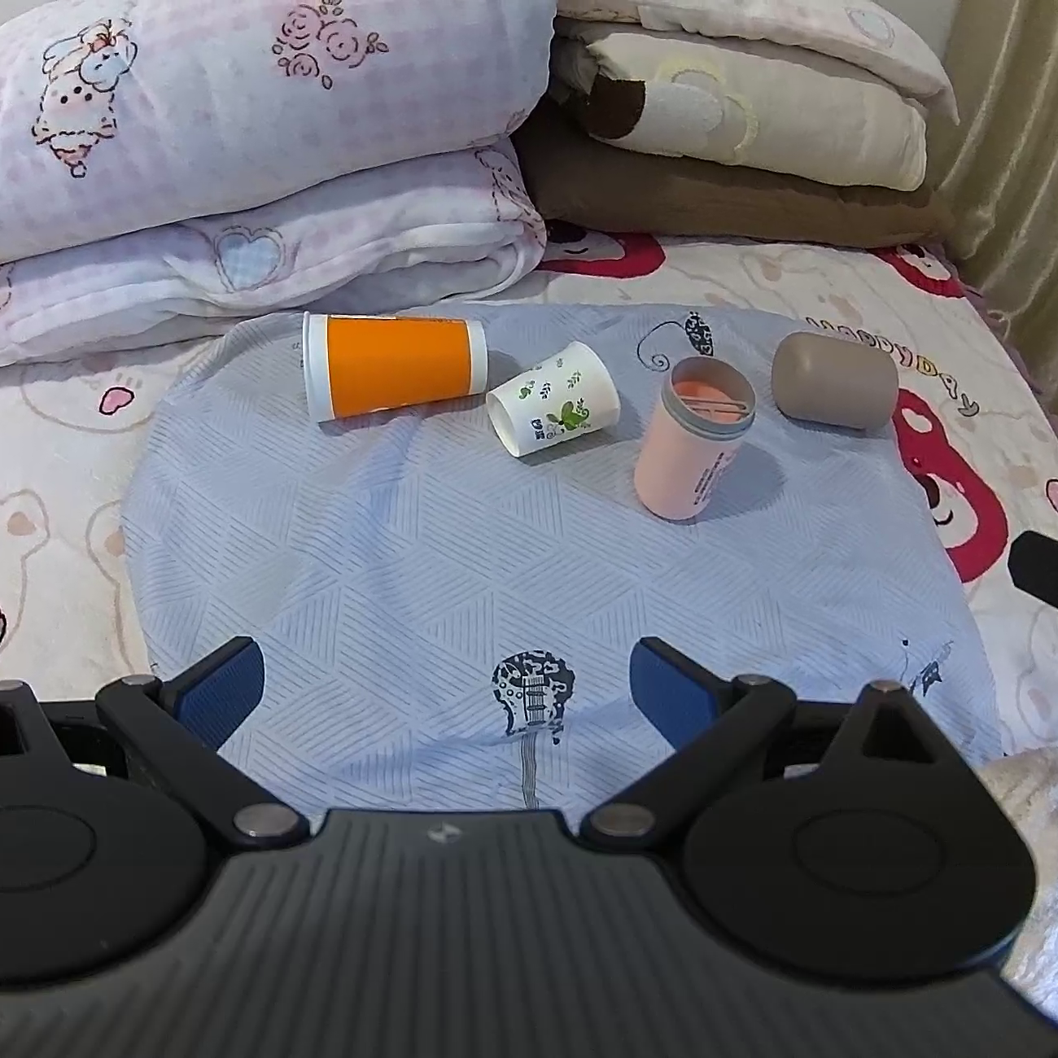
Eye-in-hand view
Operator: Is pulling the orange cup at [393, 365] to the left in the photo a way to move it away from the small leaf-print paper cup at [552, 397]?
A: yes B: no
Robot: A
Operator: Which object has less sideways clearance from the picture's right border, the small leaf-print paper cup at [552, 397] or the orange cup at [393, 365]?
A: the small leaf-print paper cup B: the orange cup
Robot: A
